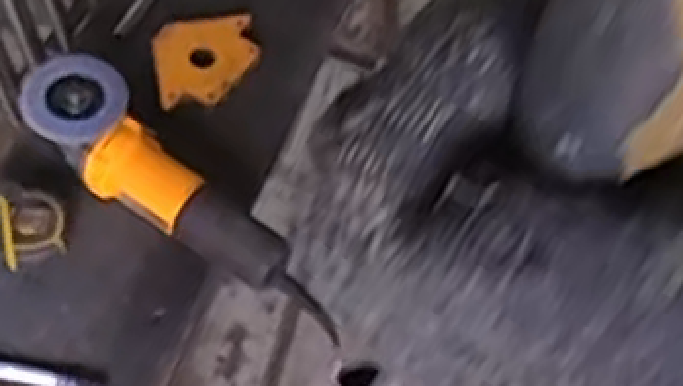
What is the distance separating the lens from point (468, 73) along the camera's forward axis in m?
0.198

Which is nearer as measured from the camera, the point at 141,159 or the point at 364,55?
the point at 141,159

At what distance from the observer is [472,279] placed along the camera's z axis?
179 millimetres

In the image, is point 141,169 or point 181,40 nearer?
point 141,169

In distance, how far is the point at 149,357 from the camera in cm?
105.5

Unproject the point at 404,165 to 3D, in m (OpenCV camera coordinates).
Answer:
(0.010, -0.004, 0.196)

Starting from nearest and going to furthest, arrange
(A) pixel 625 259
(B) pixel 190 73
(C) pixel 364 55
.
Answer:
(A) pixel 625 259
(B) pixel 190 73
(C) pixel 364 55

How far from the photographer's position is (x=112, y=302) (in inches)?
42.43

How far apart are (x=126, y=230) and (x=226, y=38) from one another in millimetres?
230

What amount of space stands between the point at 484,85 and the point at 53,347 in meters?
0.893

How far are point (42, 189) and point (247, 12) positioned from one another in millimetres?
295

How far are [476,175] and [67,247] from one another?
94.8 cm

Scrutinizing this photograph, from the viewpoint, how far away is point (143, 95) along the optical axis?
46.10 inches

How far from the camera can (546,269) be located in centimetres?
18.3

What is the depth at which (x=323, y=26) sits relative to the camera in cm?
130.3

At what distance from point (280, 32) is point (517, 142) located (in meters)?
1.081

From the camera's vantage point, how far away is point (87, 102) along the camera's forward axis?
1086 mm

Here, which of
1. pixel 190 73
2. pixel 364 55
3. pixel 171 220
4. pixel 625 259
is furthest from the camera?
pixel 364 55

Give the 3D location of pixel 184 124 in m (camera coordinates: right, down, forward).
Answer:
(-0.155, -0.068, 1.176)

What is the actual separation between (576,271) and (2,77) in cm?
130.5

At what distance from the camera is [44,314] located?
1.053 metres

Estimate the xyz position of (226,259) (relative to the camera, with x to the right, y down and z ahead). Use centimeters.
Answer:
(-10.4, 6.0, 107.6)

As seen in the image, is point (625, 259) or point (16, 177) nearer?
point (625, 259)
